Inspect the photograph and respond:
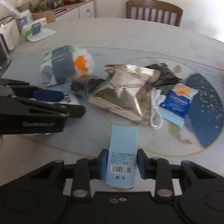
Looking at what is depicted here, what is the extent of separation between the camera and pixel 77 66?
10.42 inches

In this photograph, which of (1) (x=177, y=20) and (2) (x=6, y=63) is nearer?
(2) (x=6, y=63)

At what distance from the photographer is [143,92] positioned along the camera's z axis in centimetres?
22.2

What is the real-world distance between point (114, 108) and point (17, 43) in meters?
0.577

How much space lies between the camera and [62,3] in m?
0.852

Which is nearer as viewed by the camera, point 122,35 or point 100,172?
point 100,172

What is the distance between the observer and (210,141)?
0.188 metres

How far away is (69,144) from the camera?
203mm

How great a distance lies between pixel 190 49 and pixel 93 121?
0.369m

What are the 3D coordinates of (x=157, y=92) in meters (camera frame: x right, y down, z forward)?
(0.075, -0.033, 0.230)

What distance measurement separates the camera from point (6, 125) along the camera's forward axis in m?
0.099

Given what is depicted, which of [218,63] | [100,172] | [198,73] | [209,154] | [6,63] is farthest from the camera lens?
[6,63]

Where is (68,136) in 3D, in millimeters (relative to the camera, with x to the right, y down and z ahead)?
(-67, 36, 211)

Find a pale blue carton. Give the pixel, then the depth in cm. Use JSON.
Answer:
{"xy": [122, 156], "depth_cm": 13.3}

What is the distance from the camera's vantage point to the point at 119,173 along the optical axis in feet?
0.406

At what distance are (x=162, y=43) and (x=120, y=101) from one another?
289 millimetres

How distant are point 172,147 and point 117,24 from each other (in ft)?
1.641

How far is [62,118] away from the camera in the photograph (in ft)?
0.466
